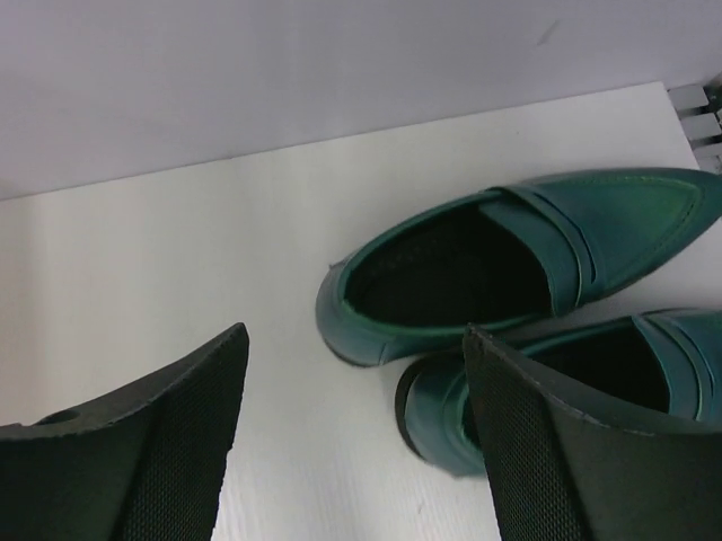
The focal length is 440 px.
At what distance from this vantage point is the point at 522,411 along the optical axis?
94mm

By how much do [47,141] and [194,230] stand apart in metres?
0.10

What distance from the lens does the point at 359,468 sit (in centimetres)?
29.7

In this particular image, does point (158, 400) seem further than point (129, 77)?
No

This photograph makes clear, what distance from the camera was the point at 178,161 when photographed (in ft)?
1.08

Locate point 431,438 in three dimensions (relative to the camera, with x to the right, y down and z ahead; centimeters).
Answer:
(3.8, 8.8, 23.2)

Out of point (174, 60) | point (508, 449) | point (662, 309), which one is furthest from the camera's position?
point (662, 309)

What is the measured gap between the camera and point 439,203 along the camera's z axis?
0.34m

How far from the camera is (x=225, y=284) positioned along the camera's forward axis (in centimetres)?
32.4

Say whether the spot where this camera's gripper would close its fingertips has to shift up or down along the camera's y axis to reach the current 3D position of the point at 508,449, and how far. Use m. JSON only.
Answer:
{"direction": "down", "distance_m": 0.021}

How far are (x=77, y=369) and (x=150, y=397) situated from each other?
0.27m

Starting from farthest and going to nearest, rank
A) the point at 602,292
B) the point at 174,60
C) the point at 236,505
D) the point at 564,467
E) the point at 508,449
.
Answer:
the point at 236,505, the point at 602,292, the point at 174,60, the point at 508,449, the point at 564,467

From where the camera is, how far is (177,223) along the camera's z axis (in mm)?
333

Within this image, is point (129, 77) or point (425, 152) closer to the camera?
point (129, 77)

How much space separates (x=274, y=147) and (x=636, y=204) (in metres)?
0.26

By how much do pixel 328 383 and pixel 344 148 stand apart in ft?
0.60

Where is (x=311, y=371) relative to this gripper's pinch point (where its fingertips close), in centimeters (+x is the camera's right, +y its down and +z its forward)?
(-3.1, 4.9, 16.2)

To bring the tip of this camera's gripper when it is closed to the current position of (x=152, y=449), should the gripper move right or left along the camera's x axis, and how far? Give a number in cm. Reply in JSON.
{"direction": "left", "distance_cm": 3.6}

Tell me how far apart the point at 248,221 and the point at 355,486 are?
0.669 ft

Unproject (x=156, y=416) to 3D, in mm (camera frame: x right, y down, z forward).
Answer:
(-38, 27, 82)

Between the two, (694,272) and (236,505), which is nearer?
(236,505)

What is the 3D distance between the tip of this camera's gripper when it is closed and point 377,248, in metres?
0.10

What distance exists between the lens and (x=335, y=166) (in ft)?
1.14

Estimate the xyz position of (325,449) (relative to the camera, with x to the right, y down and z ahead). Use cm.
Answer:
(-2.3, 12.1, 29.9)

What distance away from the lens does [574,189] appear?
0.942 feet

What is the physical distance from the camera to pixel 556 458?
78mm

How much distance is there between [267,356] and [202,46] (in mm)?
198
